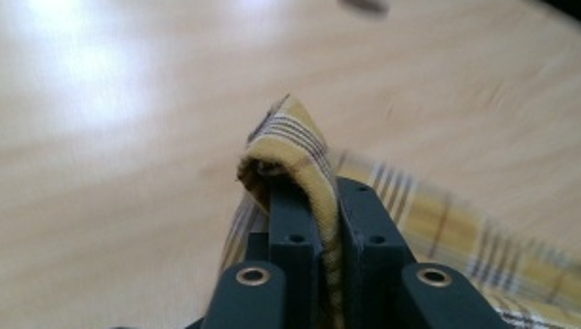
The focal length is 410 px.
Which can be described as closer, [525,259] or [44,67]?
[525,259]

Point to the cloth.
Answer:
(298,144)

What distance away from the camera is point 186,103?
23.2 cm

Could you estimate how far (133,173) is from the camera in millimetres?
187

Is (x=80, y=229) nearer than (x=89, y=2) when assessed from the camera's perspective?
Yes

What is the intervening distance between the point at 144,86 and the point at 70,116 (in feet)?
0.150

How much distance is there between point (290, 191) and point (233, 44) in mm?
217

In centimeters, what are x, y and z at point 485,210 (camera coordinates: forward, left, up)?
(21.7, -10.3, -2.5)

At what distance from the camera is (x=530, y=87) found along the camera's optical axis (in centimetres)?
34.8

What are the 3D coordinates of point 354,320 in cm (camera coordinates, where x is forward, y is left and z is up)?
(7.9, -1.3, -3.0)

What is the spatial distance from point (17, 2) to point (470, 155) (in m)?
0.304

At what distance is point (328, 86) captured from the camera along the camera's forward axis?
0.914ft

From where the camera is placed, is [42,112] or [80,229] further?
[42,112]

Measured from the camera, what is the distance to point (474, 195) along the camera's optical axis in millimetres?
225

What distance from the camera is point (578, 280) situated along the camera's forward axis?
7.77 inches

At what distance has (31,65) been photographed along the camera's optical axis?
8.89 inches

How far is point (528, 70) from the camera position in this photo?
14.69 inches

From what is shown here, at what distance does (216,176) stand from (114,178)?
0.150 feet
